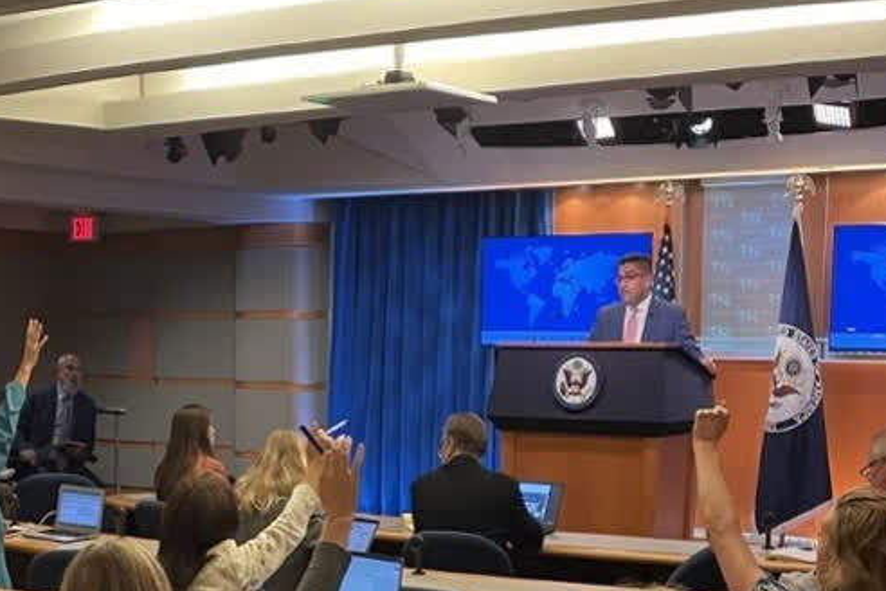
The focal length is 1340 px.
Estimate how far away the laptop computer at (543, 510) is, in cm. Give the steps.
Endpoints: (547, 481), (547, 533)
Physical span ≈ 26.6 cm
Span in pixels = 533 - 481 = 52 px
Depth = focal length × physical span / span in pixels = 1340 × 26.6 / 52 = 685.5 cm
